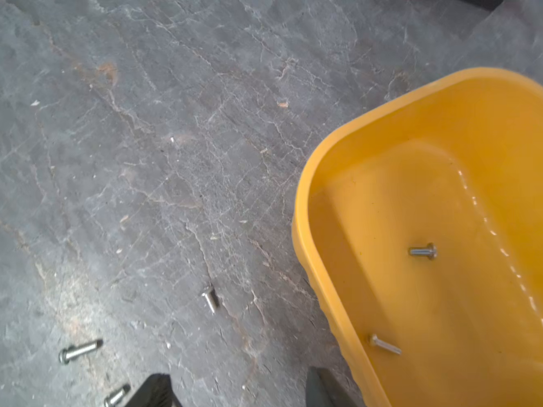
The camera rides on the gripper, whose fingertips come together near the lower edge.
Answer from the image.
TCP to the screw seen at (72, 353) along tool axis	6.7 cm
the screw seen at (72, 353) lateral position vs fingertips	11.2 cm left
